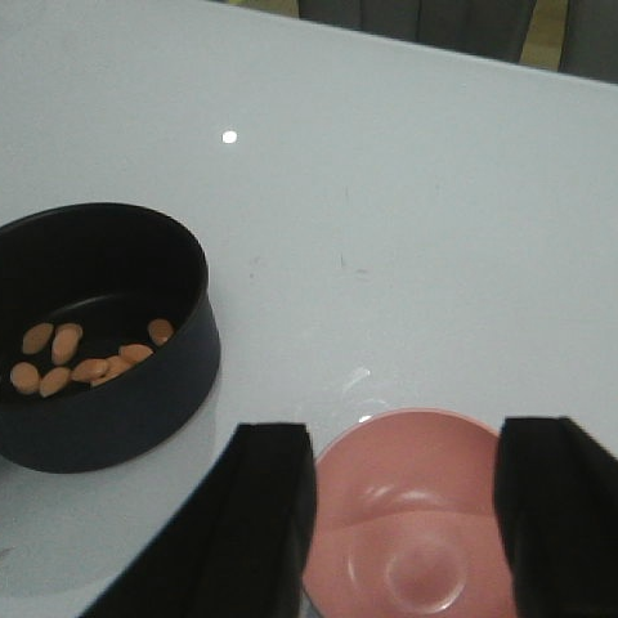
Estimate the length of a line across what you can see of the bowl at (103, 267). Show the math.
Actual span ≈ 18.2 cm
Edges: (101, 204), (101, 468)
Apparent span = 468 - 204 = 264 px
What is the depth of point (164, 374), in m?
0.377
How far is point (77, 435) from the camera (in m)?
0.368
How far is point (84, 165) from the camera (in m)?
0.644
